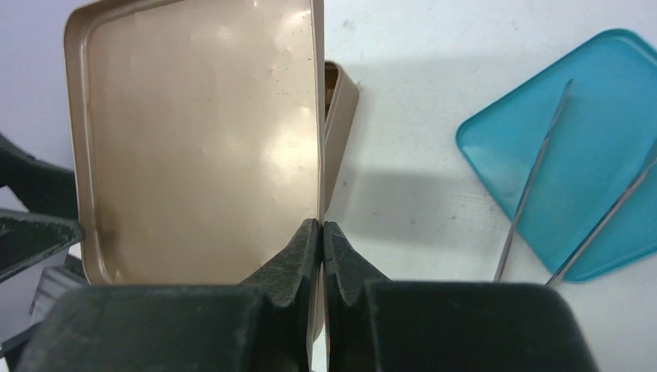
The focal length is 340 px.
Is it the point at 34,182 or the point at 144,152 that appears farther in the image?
the point at 34,182

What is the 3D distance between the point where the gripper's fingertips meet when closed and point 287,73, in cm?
7.3

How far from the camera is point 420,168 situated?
14.91 inches

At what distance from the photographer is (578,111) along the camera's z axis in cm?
32.1

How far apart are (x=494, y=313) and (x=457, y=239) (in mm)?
341

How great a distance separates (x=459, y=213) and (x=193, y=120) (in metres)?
0.28

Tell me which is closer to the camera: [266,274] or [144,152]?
[266,274]

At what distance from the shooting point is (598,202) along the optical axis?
30.1 centimetres

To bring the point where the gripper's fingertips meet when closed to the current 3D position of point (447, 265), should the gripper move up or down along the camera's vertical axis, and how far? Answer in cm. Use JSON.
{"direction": "down", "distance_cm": 6.5}

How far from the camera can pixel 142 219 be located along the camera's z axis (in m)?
0.20

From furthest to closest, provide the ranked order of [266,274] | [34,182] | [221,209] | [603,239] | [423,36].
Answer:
1. [423,36]
2. [603,239]
3. [34,182]
4. [221,209]
5. [266,274]

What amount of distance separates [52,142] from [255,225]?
0.67m

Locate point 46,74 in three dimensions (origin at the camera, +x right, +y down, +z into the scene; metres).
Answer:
(-0.507, -0.201, 0.603)

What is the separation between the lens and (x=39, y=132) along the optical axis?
0.60 meters

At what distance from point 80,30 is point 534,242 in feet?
1.29

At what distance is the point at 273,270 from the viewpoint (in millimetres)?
87

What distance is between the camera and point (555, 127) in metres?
0.33

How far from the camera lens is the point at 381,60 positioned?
1.396 ft

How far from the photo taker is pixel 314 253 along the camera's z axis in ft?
0.34

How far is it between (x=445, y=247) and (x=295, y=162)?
0.25 m

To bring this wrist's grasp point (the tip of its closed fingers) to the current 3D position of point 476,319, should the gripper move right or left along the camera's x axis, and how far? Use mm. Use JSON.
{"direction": "right", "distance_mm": 17}

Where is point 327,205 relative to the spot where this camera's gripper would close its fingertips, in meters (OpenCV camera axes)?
(0.005, 0.007, 0.265)

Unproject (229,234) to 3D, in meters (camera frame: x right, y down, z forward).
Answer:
(-0.050, 0.026, 0.176)

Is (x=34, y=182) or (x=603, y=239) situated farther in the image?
(x=603, y=239)

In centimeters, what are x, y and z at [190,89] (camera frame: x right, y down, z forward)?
(-7.2, -5.1, 17.8)

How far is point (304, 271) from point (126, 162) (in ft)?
0.55

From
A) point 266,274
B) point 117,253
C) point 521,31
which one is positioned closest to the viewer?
point 266,274
